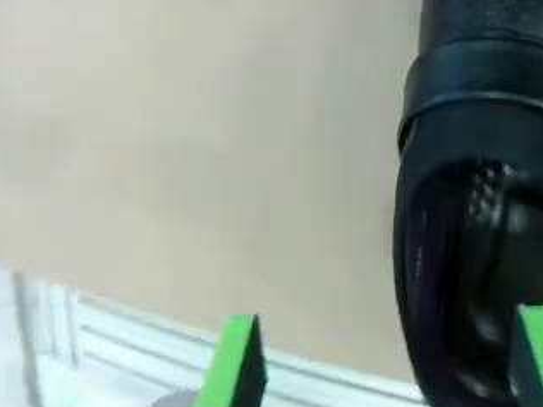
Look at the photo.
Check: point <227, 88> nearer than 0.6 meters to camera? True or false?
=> True
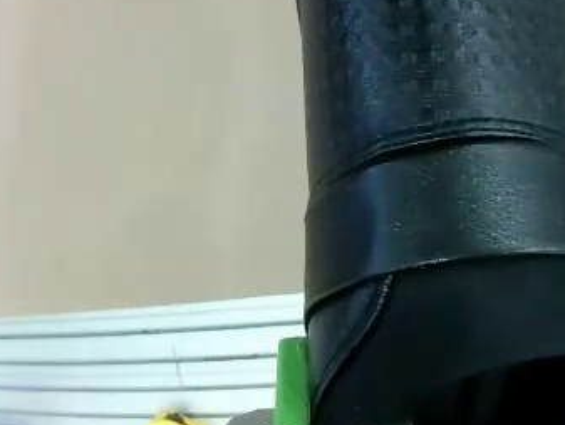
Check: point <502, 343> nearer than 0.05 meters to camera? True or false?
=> False
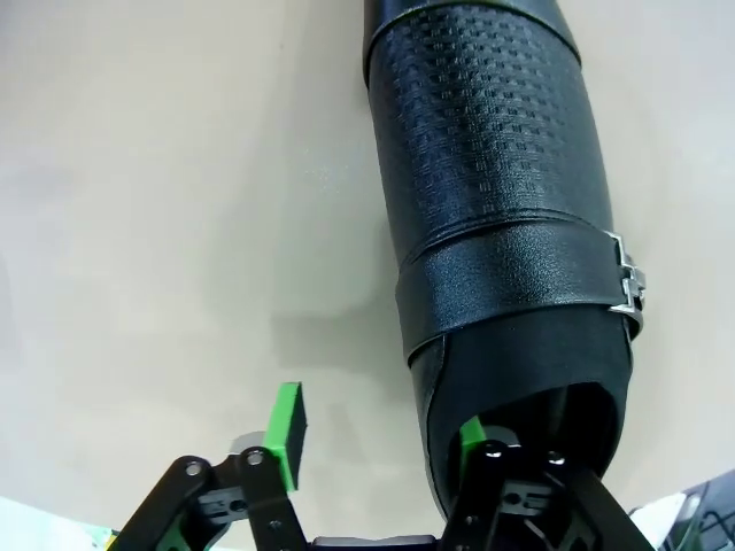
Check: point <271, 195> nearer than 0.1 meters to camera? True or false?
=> False
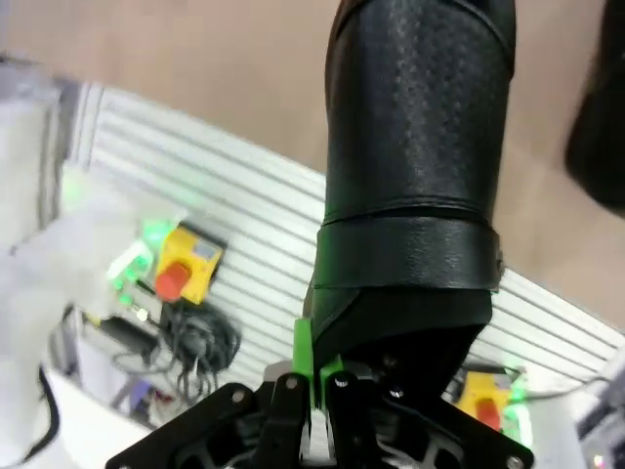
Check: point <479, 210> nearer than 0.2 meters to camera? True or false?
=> True
